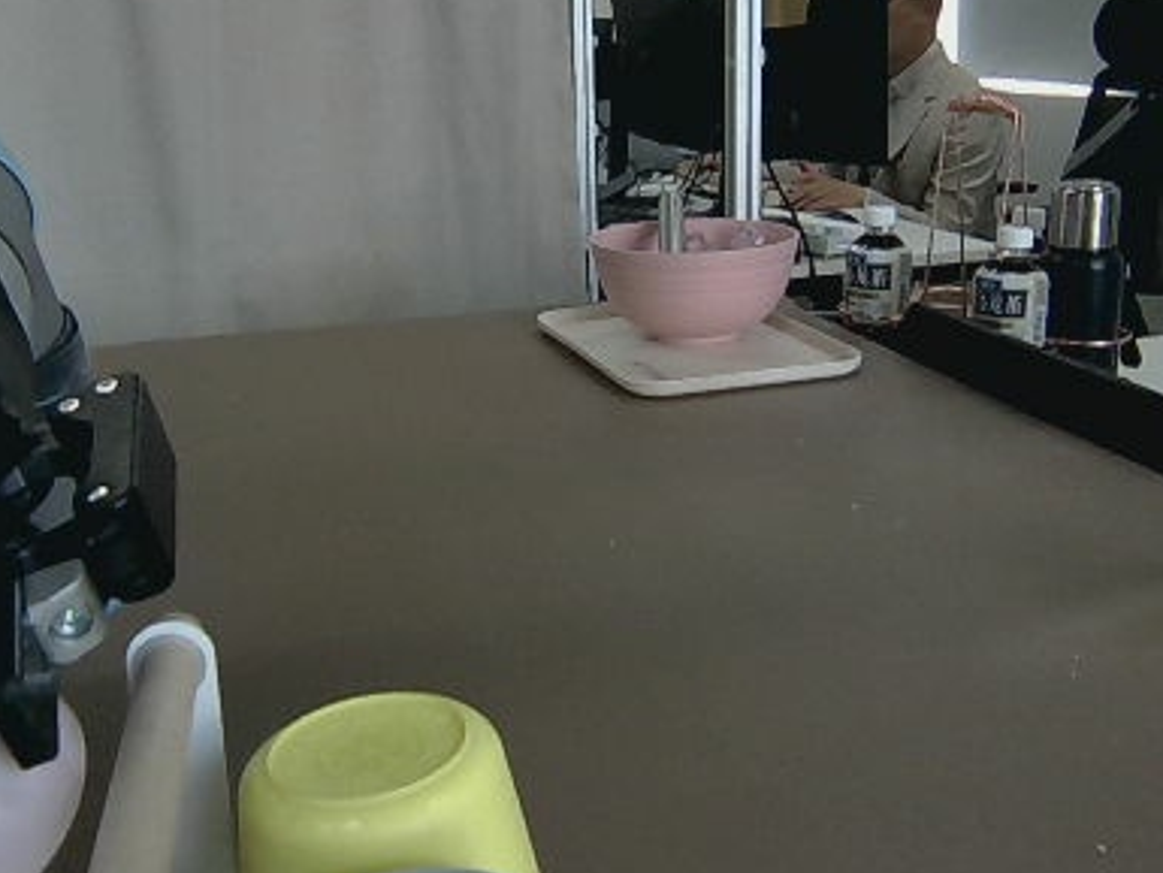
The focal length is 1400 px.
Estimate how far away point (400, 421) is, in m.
1.10
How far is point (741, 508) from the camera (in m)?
0.89
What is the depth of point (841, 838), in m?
0.54
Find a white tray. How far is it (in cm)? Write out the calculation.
Location: (786, 348)
Edges: (568, 349), (858, 354)
Apparent size = √((858 − 568)² + (354 − 349)²) = 290 px
Real size ≈ 25.8 cm
Distance = focal length × real size / apparent size = 1400 × 25.8 / 290 = 124.6 cm
